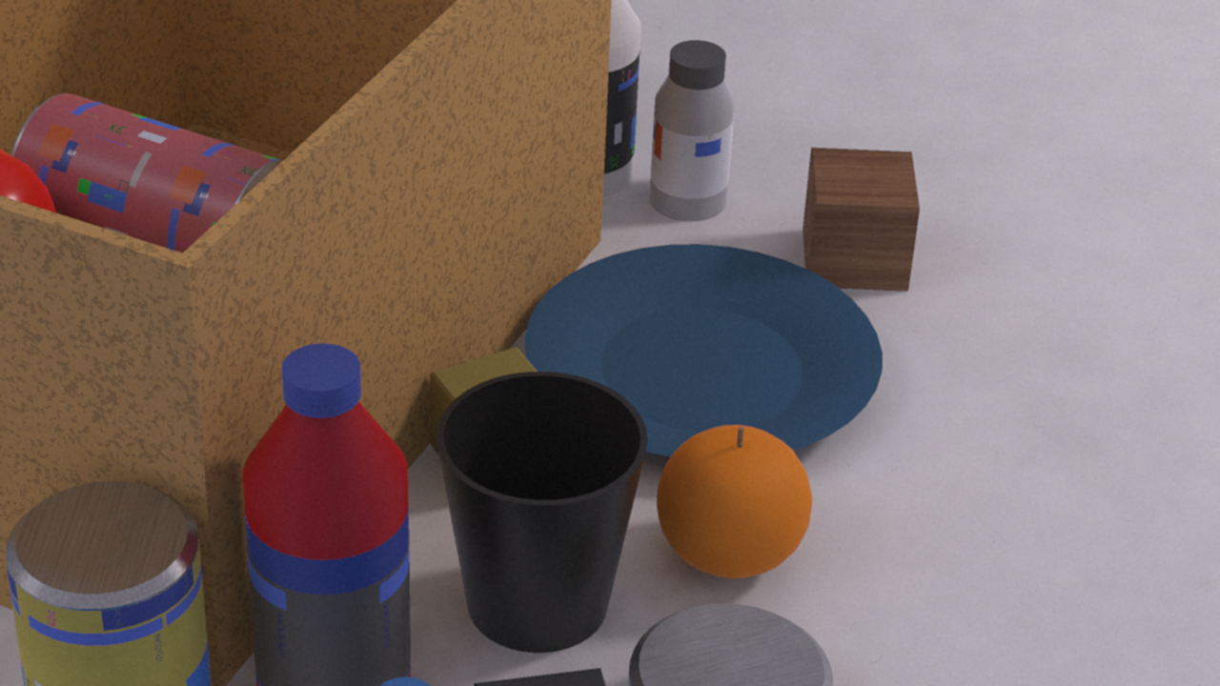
Work out how far the plate at [711, 342] is from the camera's viewpoint. Answer: 124 cm
what is distance of point [0, 600] to the camera Answer: 107 cm
Let me know the depth of the cup at [539, 547]. Answer: 101 cm
Report the depth value at point [557, 536]. Answer: 101 cm
From where this photo was taken, how far away is the block at [861, 217]? Answer: 126 cm
Point [990, 267] is further than point [559, 379] by how much? Answer: 25 cm
Which lies at the greater depth: the bottle at [692, 134] or point [21, 397]? Answer: the bottle at [692, 134]
How far off is point [1140, 379] from whoever took this picture? Answer: 123 cm
